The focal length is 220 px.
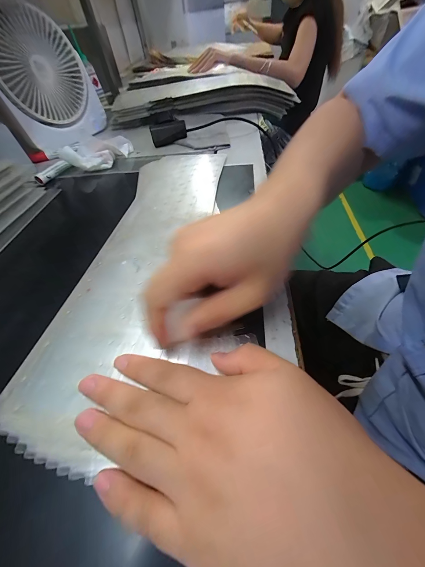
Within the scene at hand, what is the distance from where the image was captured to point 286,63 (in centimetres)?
76.8

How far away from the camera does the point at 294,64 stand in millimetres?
770

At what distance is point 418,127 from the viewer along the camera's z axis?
0.668 feet

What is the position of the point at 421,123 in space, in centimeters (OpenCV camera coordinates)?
(19.0, -14.5, 20.1)

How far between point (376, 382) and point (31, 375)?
1.214ft

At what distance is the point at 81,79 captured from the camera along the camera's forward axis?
1.520 ft

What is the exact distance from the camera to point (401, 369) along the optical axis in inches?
10.09

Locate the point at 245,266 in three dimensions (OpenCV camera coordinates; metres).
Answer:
(0.019, -0.010, 0.131)

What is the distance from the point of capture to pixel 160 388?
13.5 centimetres

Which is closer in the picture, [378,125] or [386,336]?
[378,125]

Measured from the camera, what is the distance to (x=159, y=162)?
0.393 m

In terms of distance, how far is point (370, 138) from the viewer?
23.8 centimetres

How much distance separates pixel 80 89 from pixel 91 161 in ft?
0.737

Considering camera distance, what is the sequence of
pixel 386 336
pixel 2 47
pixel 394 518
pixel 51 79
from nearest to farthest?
pixel 394 518, pixel 386 336, pixel 2 47, pixel 51 79

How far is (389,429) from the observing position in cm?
26.5

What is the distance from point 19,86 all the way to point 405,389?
2.431 feet

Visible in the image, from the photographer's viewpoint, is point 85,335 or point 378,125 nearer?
point 85,335

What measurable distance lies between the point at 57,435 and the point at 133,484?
0.208ft

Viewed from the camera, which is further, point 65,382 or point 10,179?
point 10,179

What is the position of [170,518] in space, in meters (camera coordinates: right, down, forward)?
(-0.019, 0.106, 0.100)

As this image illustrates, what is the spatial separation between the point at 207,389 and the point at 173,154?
42.5cm

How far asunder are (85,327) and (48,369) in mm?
39

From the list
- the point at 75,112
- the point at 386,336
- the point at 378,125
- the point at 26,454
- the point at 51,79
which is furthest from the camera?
the point at 75,112
